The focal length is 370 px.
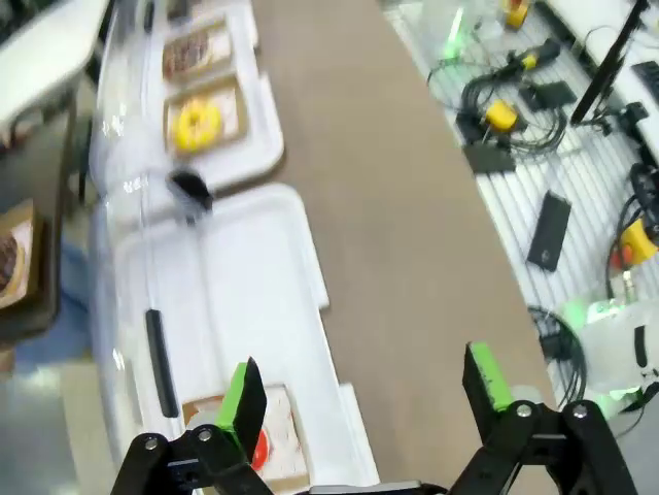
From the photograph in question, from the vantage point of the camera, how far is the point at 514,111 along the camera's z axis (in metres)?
0.773

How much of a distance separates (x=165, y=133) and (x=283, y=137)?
0.209 metres

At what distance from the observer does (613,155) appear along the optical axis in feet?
2.370

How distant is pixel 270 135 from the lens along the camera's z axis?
0.570 meters

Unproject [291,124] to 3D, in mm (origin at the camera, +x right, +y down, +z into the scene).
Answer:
(-49, -217, 592)

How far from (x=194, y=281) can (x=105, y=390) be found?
197mm

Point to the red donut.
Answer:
(262, 451)

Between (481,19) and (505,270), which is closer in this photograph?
(505,270)

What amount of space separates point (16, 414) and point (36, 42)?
860 millimetres

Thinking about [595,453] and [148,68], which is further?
[148,68]

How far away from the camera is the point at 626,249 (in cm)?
63.5

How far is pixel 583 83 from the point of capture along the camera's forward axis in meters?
0.854

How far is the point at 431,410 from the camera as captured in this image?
42.8 centimetres

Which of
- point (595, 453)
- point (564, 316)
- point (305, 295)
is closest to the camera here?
point (595, 453)

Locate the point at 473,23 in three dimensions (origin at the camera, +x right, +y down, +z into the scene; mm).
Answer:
(404, -619, 806)

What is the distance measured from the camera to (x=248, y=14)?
697 millimetres

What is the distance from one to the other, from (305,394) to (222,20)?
0.771m

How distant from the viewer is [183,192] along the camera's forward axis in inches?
18.70
